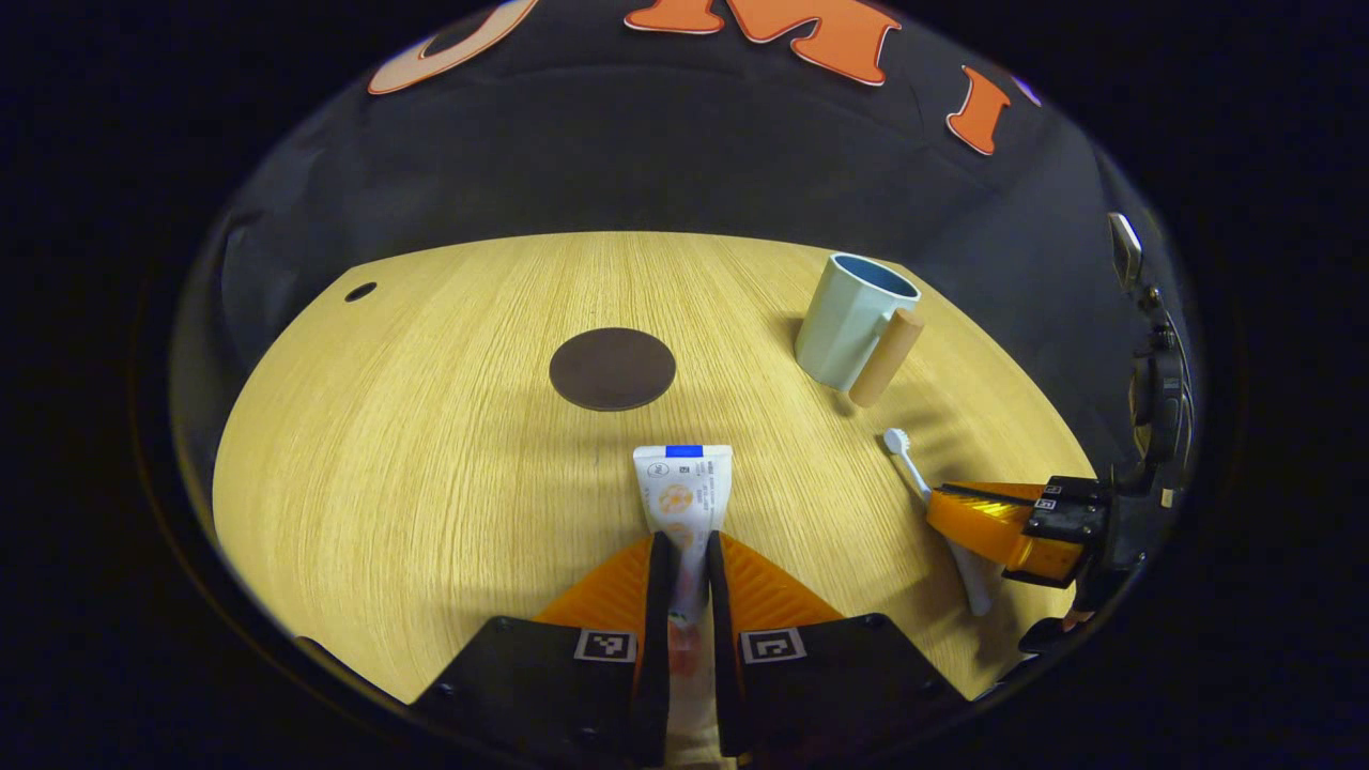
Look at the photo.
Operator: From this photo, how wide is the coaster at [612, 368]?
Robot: 9.5 centimetres
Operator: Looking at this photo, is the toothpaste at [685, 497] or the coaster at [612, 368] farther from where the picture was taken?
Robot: the coaster
